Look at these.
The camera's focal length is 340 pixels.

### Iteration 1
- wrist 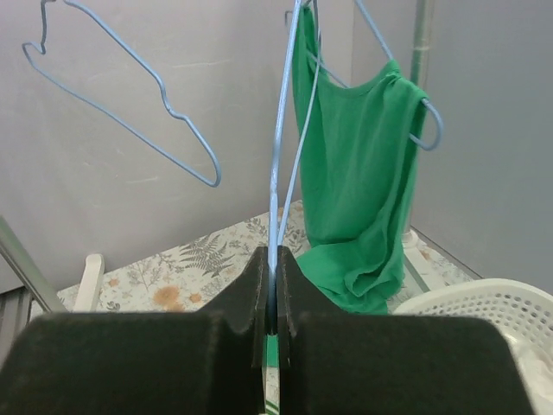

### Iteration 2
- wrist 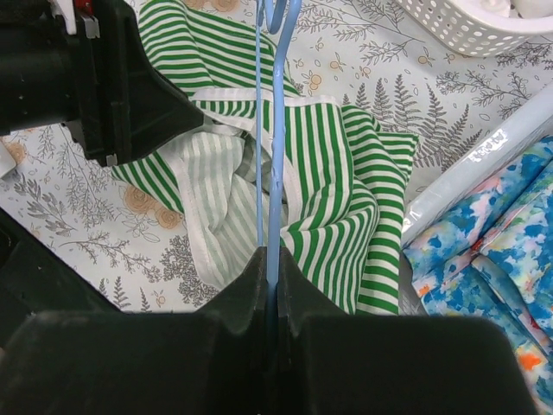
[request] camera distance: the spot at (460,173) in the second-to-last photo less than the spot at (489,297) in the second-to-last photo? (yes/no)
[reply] No.
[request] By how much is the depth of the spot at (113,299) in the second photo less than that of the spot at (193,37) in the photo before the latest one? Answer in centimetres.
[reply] 18.8 centimetres.
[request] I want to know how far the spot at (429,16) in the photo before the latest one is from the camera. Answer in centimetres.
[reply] ~40.5 centimetres.
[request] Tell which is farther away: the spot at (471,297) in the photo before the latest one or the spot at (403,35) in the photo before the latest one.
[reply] The spot at (403,35) in the photo before the latest one.
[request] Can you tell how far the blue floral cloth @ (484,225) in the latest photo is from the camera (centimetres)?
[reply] ~26.4 centimetres.
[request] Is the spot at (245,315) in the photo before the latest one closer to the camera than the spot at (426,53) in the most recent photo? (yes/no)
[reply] Yes.
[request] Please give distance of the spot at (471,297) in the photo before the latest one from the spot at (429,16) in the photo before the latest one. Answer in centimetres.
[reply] ~36.8 centimetres.
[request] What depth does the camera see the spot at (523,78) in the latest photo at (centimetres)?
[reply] ~32.5 centimetres.
